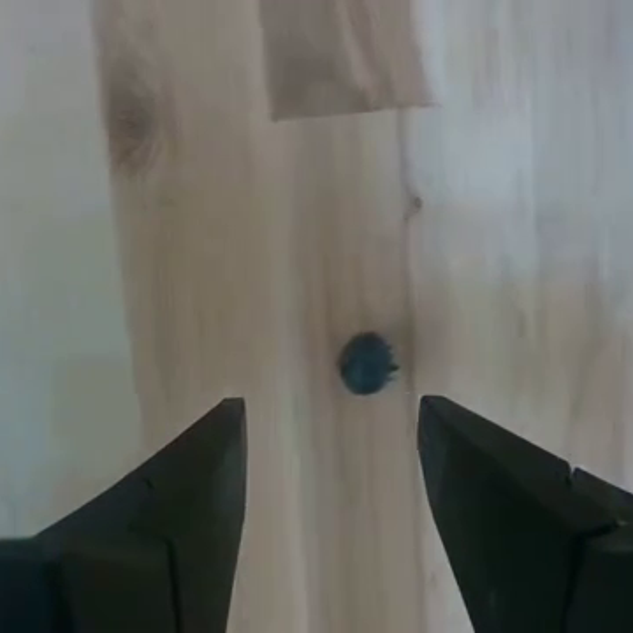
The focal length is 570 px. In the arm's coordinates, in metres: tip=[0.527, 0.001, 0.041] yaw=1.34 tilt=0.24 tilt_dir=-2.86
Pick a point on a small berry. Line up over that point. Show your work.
Small berry: at (366, 363)
Going straight down, the gripper lands at: (338, 364)
Error right in the picture: about 0.007 m
Error up in the picture: about 0.000 m
Picture right, in the arm's axes = (cos(yaw), sin(yaw)) = (cos(1.34), sin(1.34)) = (0.229, 0.973)
Picture up, in the arm's axes = (-sin(yaw), cos(yaw)) = (-0.973, 0.229)
Move = error right * picture right + error up * picture up = 0.007 * (0.229, 0.973) + 0.000 * (-0.973, 0.229) = (0.002, 0.007) m
Target = tip + move = (0.527, 0.001) + (0.002, 0.007) = (0.529, 0.008) m
Distance to move = sqrt(0.002^2 + 0.007^2) = 0.007 m
Lined up to begin with (within 0.02 m)? 0.007 < 0.02, so yes
